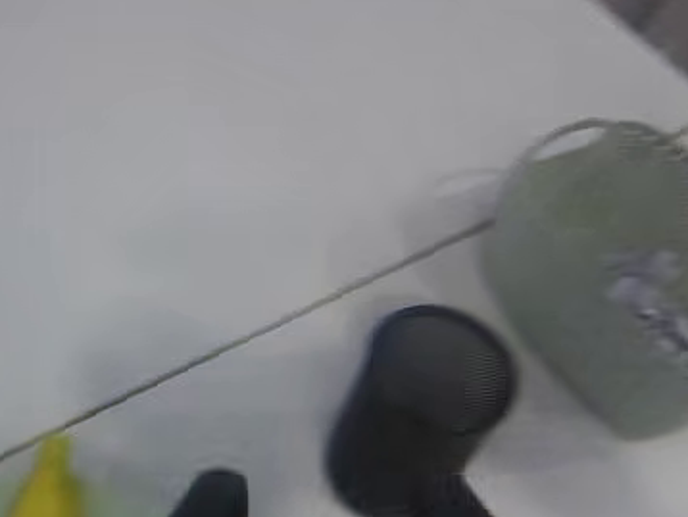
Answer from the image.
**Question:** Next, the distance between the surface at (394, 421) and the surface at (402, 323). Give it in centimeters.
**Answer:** About 6 centimeters.

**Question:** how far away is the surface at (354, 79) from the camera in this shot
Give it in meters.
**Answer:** 0.82 meters, roughly.

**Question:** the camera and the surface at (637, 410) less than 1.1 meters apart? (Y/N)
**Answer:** Y.

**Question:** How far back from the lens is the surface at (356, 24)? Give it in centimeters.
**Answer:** I'd estimate 88 centimeters.

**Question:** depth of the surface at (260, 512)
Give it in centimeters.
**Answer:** Somewhere near 53 centimeters.

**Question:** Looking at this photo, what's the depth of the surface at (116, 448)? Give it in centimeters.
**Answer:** It's 53 centimeters away.

